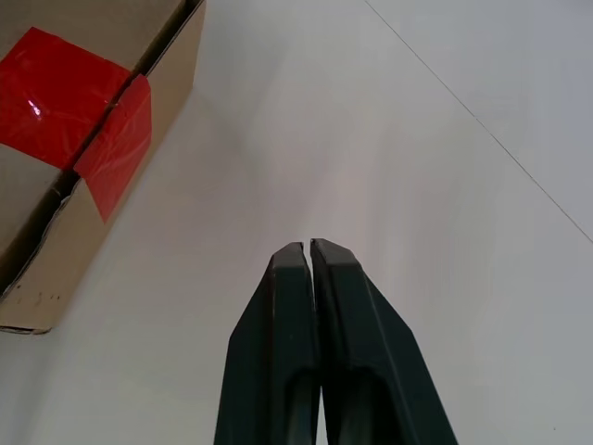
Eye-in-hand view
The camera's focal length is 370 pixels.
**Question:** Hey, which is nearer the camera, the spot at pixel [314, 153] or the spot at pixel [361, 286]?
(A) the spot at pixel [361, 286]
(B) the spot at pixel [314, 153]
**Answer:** A

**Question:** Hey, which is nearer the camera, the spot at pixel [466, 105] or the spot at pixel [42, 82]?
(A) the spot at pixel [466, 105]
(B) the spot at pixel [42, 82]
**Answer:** B

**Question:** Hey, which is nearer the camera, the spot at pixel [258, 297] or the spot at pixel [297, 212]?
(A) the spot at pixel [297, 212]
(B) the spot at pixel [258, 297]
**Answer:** B

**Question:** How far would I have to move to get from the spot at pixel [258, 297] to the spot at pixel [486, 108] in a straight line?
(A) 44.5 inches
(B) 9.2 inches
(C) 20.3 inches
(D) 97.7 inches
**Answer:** B

